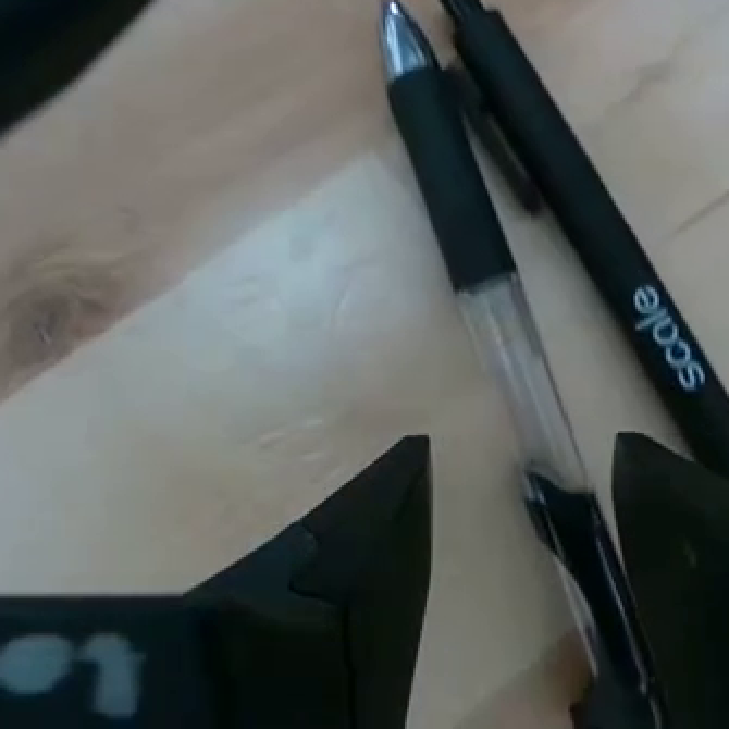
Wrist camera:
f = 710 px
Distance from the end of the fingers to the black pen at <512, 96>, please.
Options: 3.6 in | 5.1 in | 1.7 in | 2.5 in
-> 2.5 in
